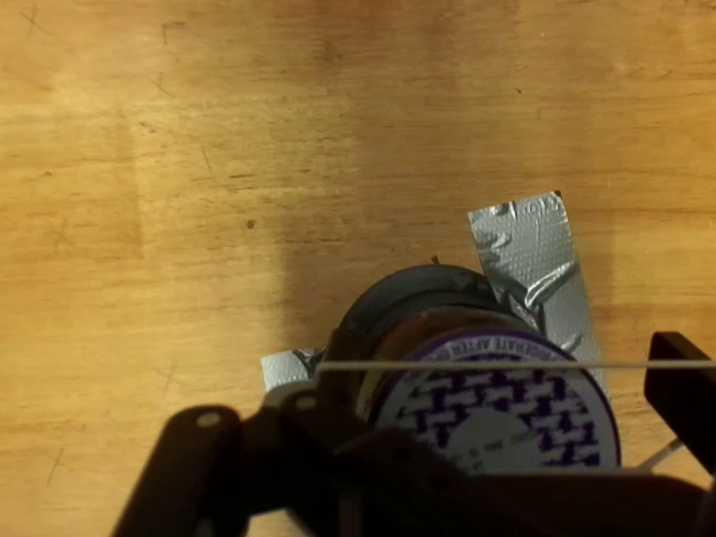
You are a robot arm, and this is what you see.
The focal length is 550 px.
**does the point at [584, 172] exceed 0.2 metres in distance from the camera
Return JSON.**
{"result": true}

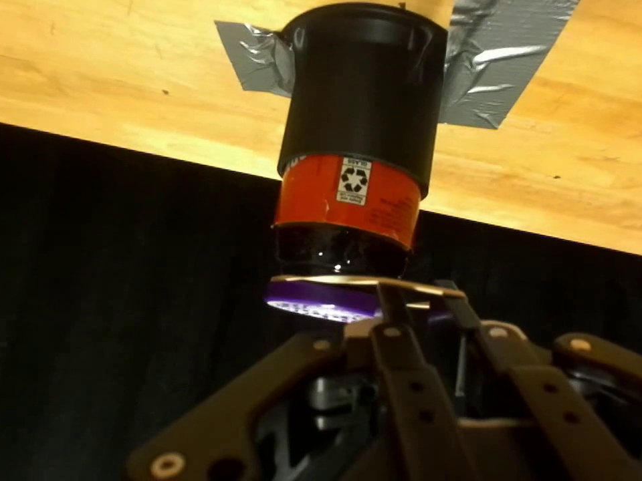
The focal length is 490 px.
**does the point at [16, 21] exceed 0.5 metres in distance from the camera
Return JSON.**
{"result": false}

